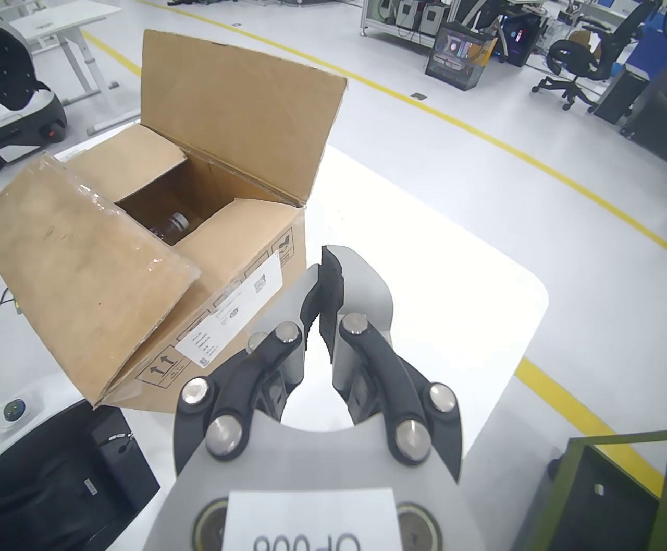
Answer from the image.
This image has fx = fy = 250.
Looking through the camera, the box seen at [235, 114] is about 0.275 m away.
Weighing the grey cap seen at [177, 222] against the surface at [545, 231] for camera distance, the nearer is the grey cap seen at [177, 222].
From where the picture was taken, the surface at [445, 86] is about 2.227 m away.
Between the grey cap seen at [177, 222] and the surface at [538, 416], the distance is 1.263 m.
Looking at the surface at [69, 468] and the surface at [538, 416], what sits nearer the lens is the surface at [69, 468].
The surface at [502, 212] appears at a camera distance of 1.386 m.
